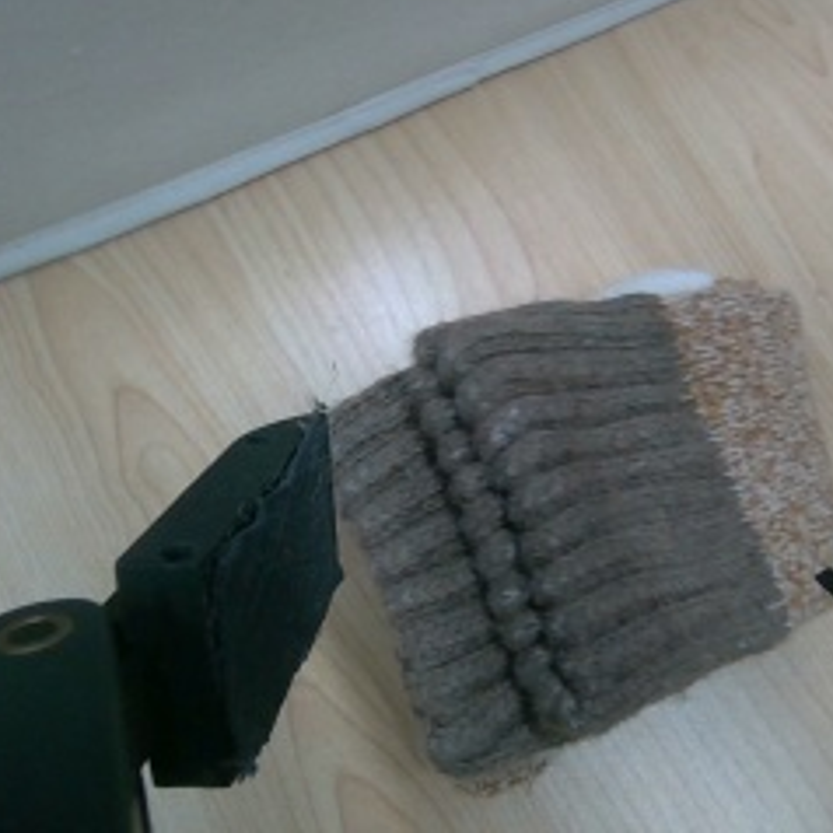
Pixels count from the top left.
- Tell me if the folded brown knit sock at pixel (596, 533) would slide into a 5cm opening without touching the sides.
- No.
- Can you tell how far the folded brown knit sock at pixel (596, 533) is from the camera?
- 14.6cm.
